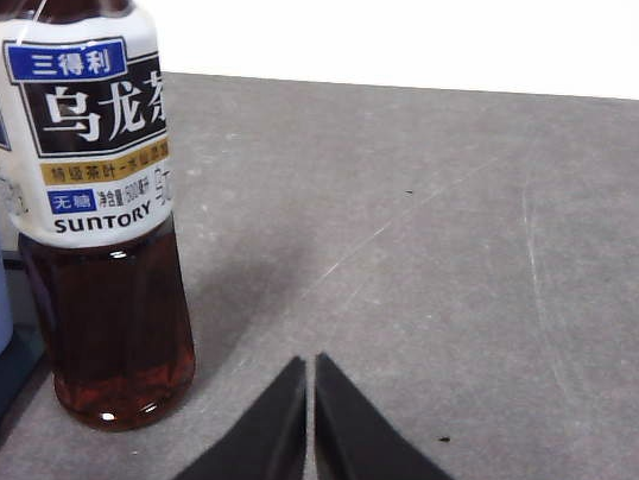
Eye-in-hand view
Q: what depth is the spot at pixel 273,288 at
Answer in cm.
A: approximately 33.4 cm
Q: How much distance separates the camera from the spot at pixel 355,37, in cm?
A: approximately 66.1 cm
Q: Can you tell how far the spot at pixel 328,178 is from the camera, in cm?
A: approximately 46.5 cm
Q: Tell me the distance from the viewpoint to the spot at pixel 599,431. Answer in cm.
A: approximately 25.8 cm
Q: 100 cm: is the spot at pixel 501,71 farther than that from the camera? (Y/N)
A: N
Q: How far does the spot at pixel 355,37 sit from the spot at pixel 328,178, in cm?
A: approximately 27.9 cm
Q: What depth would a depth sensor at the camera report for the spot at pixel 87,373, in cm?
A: approximately 22.1 cm
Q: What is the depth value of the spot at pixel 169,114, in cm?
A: approximately 56.8 cm
